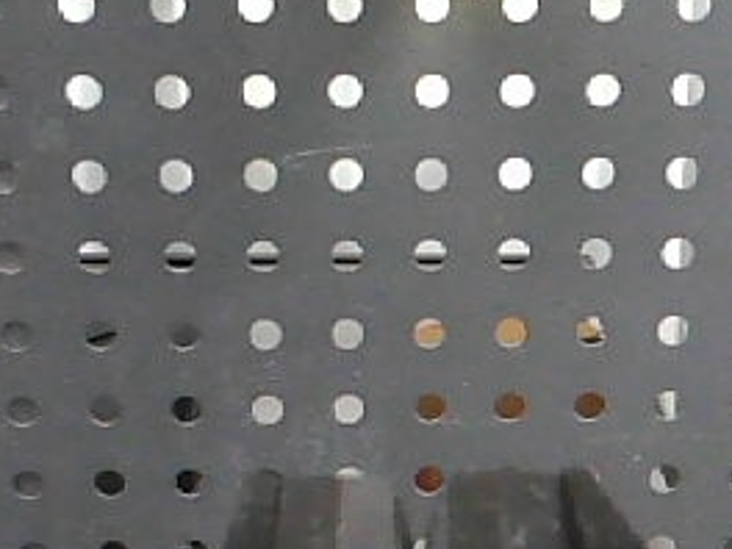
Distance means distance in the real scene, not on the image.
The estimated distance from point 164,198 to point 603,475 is 4 inches.
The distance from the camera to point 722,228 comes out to 10 inches.
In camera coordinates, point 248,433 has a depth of 11 inches.
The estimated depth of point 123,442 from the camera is 11 inches.
